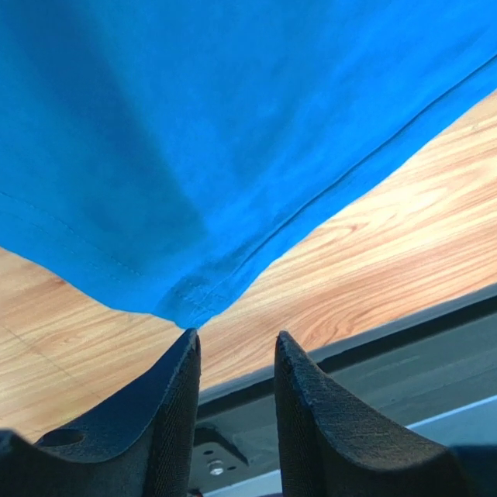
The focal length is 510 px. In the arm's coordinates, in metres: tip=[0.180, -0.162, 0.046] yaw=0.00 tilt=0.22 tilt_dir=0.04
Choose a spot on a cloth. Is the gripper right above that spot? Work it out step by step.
Cloth: at (136, 134)
Spot straight below the gripper: (213, 248)
Gap right in the image ≈ -0.020 m
Gap up in the image ≈ 0.048 m
Image right, in the arm's axes = (cos(yaw), sin(yaw)) = (cos(0.00), sin(0.00)) = (1.000, 0.000)
Image up, in the arm's axes = (-sin(yaw), cos(yaw)) = (0.000, 1.000)
Move = gap right × image right + gap up × image up = -0.020 × (1.000, 0.000) + 0.048 × (0.000, 1.000) = (-0.020, 0.048) m
Goal = tip + move = (0.180, -0.162) + (-0.020, 0.048) = (0.160, -0.114) m
Distance to move = √((-0.020)² + 0.048²) = 0.052 m
Lined up (within 0.02 m)? 0.052 ≥ 0.02, so no
